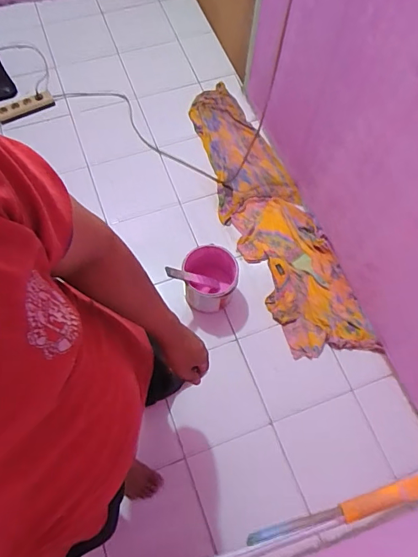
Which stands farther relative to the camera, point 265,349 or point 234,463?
point 265,349

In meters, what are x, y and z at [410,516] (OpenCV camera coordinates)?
(0.575, 0.679, 1.229)

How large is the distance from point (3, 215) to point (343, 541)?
134.2 centimetres

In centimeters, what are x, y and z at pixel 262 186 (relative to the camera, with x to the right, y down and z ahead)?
(20.6, -35.2, 165.0)

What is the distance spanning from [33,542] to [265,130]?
153.9cm

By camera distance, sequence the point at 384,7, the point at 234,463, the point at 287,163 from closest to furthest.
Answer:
1. the point at 384,7
2. the point at 234,463
3. the point at 287,163

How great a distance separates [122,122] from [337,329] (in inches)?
47.09

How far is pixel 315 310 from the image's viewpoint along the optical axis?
1483 millimetres

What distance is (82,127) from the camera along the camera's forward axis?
1.769 m

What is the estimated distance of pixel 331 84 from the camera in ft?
4.263

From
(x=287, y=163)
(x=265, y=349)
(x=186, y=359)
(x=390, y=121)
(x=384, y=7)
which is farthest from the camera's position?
(x=287, y=163)

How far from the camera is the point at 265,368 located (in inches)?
56.59

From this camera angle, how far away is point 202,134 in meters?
1.771

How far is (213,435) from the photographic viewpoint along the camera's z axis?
52.98 inches

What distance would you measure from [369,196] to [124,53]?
4.178 ft

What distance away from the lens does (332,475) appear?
1278 mm

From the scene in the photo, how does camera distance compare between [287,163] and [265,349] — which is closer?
[265,349]

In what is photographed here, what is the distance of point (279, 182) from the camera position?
1679 mm

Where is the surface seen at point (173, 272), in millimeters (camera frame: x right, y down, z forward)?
(-106, -17, 1279)

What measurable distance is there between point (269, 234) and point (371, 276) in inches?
15.48

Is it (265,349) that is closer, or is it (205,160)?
(265,349)

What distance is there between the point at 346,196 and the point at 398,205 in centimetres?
21.9

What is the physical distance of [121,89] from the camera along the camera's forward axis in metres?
1.873
